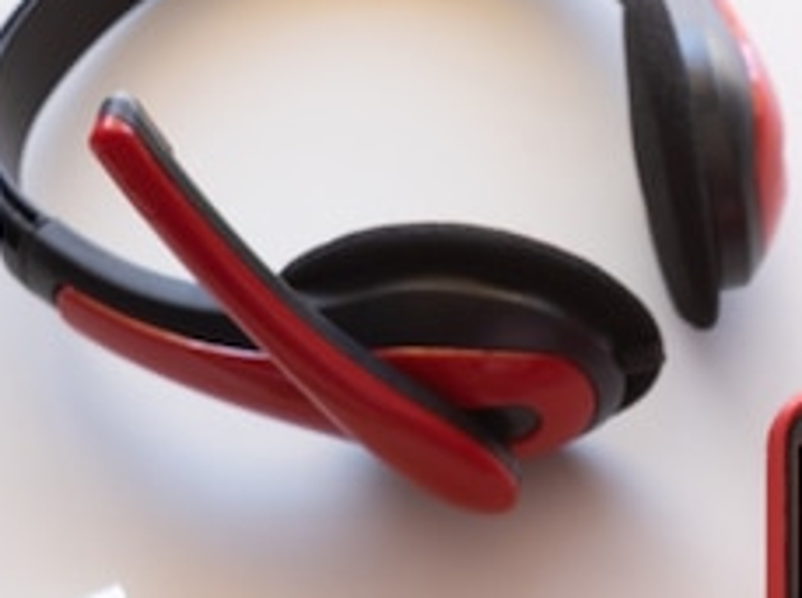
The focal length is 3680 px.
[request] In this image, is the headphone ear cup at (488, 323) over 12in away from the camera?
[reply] yes
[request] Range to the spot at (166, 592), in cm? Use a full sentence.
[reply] The spot at (166, 592) appears at a camera distance of 77.7cm.
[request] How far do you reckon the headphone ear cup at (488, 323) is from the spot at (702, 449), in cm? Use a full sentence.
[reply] The 3D distance between the headphone ear cup at (488, 323) and the spot at (702, 449) comes to 7.1cm.
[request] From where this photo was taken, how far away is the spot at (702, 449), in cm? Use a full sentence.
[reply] Looking through the camera, the spot at (702, 449) is about 78.3cm away.
